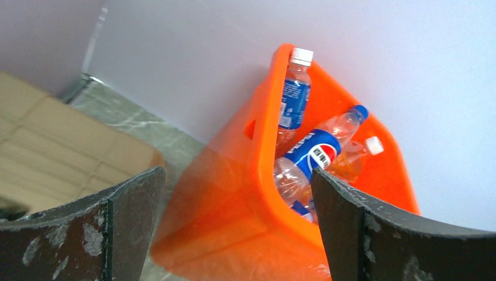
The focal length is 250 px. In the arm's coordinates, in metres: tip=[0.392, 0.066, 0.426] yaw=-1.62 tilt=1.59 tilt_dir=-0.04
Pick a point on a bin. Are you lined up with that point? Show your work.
Bin: at (233, 236)
Going straight down, the gripper lands at: (135, 251)
Gap right in the picture ≈ 0.089 m
Gap up in the picture ≈ 0.020 m
Picture right, in the arm's axes = (cos(yaw), sin(yaw)) = (cos(-1.62), sin(-1.62)) = (-0.049, -0.999)
Picture up, in the arm's axes = (-sin(yaw), cos(yaw)) = (0.999, -0.049)
Move = gap right × picture right + gap up × picture up = 0.089 × (-0.049, -0.999) + 0.020 × (0.999, -0.049) = (0.016, -0.090) m
New position = tip + move = (0.392, 0.066) + (0.016, -0.090) = (0.408, -0.024) m
Length of the move = √(0.016² + (-0.090)²) = 0.091 m
Lined up (within 0.02 m)? 0.091 ≥ 0.02, so no
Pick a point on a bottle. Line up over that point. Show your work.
Bottle: at (316, 150)
Going straight down, the gripper lands at: (135, 251)
Gap right in the picture ≈ 0.181 m
Gap up in the picture ≈ 0.146 m
Picture right, in the arm's axes = (cos(yaw), sin(yaw)) = (cos(-1.62), sin(-1.62)) = (-0.049, -0.999)
Picture up, in the arm's axes = (-sin(yaw), cos(yaw)) = (0.999, -0.049)
Move = gap right × picture right + gap up × picture up = 0.181 × (-0.049, -0.999) + 0.146 × (0.999, -0.049) = (0.137, -0.188) m
New position = tip + move = (0.392, 0.066) + (0.137, -0.188) = (0.529, -0.122) m
Length of the move = √(0.137² + (-0.188)²) = 0.233 m
Lined up to begin with (within 0.02 m)? 0.233 ≥ 0.02, so no
